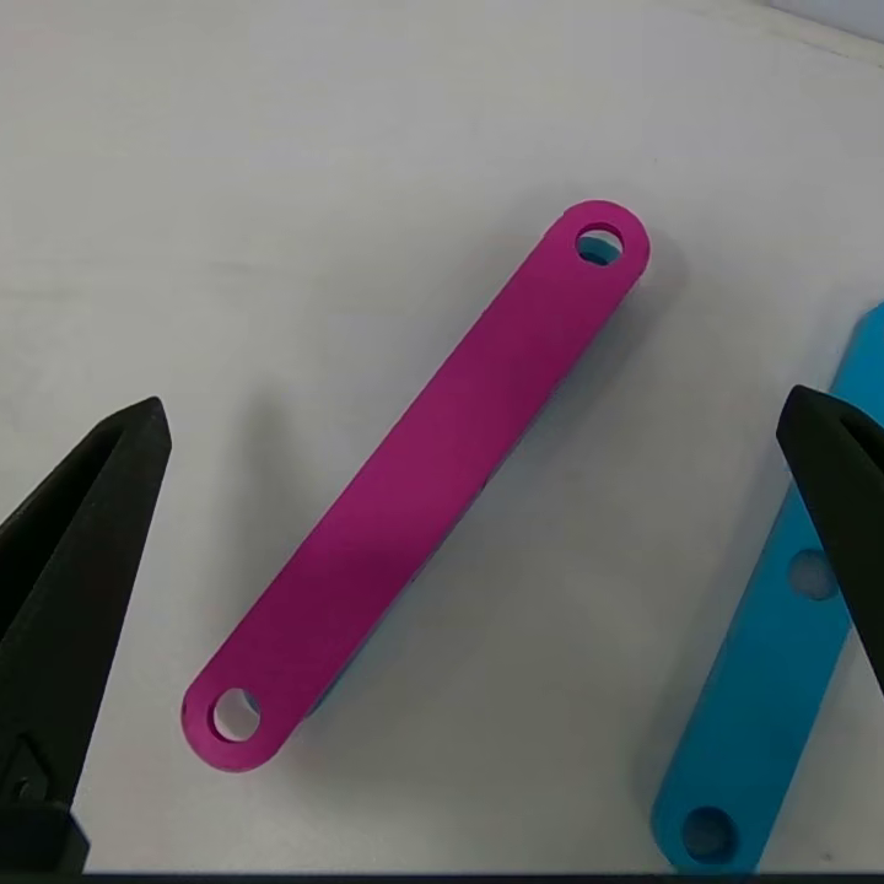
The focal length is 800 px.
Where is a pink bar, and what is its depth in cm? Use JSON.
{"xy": [305, 628], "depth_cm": 14.6}
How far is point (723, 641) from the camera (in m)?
0.152
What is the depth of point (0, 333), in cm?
17.8
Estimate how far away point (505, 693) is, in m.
0.153
